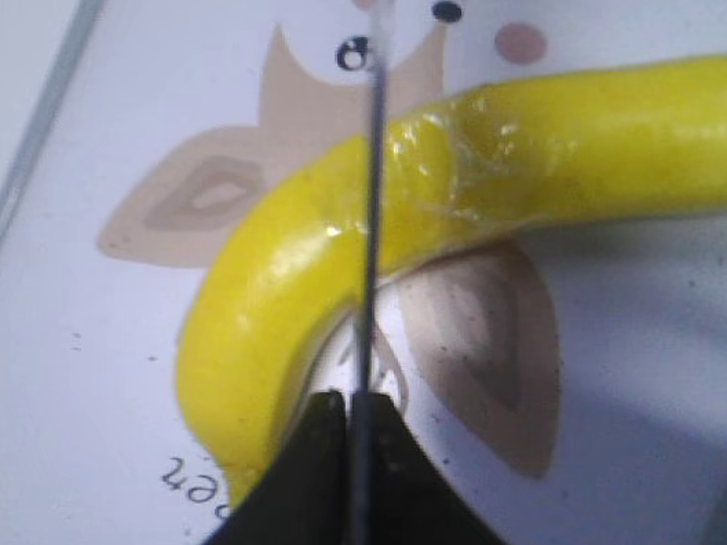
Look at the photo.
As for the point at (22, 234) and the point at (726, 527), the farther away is the point at (22, 234).
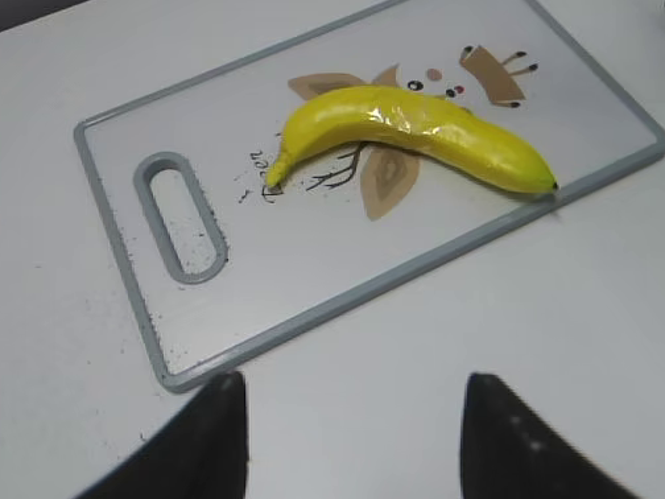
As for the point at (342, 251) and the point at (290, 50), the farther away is the point at (290, 50).
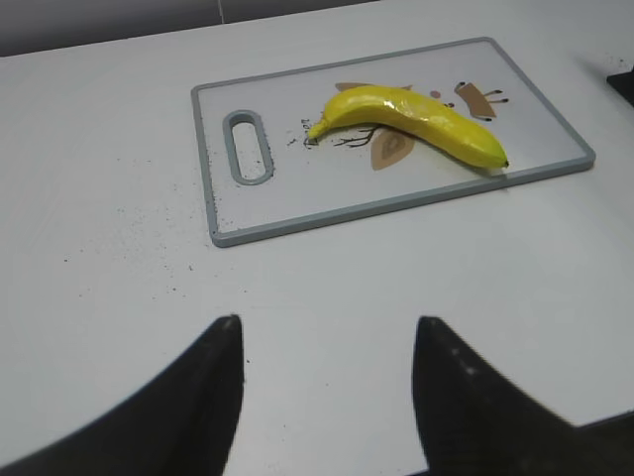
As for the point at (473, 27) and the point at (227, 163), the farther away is the point at (473, 27).
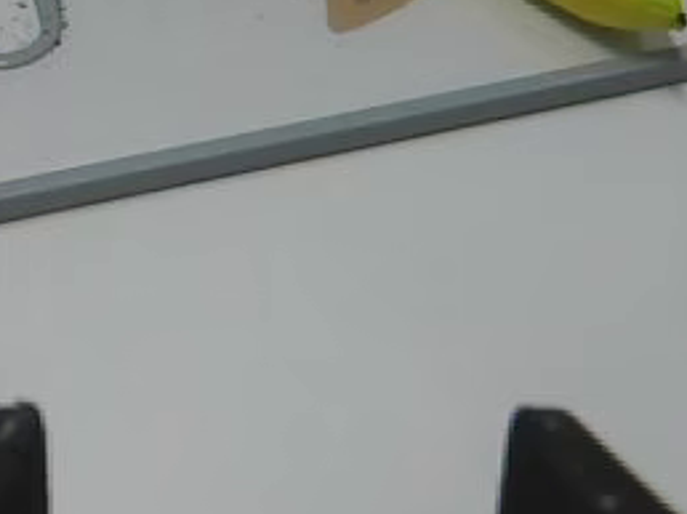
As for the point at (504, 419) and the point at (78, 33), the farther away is the point at (78, 33).
